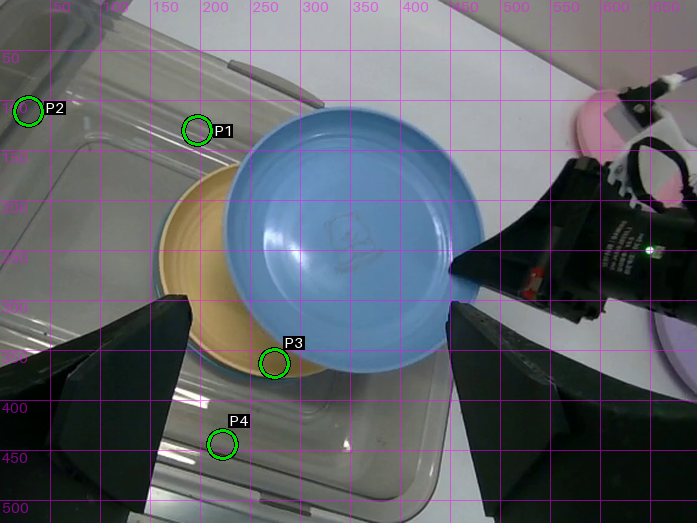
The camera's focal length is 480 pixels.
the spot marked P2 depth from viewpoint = 0.412 m
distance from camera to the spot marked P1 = 0.467 m
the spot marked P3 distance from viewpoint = 0.383 m
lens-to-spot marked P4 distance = 0.378 m
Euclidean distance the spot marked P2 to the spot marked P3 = 0.311 m
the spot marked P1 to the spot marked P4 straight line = 0.293 m
